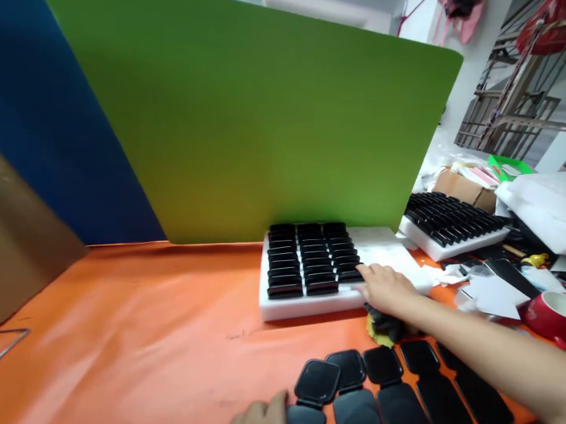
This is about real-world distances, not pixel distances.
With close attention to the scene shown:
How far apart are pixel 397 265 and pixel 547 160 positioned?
2183mm

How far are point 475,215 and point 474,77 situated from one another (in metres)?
0.915

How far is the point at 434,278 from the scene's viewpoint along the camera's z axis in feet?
1.675

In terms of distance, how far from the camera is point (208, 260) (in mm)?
667

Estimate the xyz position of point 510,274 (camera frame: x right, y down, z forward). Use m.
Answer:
(0.675, 0.262, 0.564)

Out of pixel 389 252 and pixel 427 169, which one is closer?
pixel 389 252

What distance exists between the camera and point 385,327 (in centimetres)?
39.9

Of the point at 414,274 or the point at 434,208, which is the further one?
the point at 434,208

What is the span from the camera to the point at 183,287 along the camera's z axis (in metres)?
0.599

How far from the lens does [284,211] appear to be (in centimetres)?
64.3

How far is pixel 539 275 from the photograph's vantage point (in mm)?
449

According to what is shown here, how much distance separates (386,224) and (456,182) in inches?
16.40

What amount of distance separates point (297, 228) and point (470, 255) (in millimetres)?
523

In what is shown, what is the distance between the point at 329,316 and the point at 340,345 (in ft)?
0.219

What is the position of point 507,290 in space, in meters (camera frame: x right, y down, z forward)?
(0.457, 0.223, 0.388)

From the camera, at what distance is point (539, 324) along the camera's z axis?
0.346 meters

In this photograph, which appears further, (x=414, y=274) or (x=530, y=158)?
(x=530, y=158)

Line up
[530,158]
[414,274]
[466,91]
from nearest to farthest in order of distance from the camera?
[414,274] → [466,91] → [530,158]

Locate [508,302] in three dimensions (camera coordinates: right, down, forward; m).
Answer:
(0.434, 0.243, 0.366)

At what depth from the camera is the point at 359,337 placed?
41.5 centimetres

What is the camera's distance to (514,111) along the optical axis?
73.29 inches

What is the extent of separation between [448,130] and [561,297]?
3.276 feet

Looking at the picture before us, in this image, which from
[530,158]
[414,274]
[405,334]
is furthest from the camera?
[530,158]
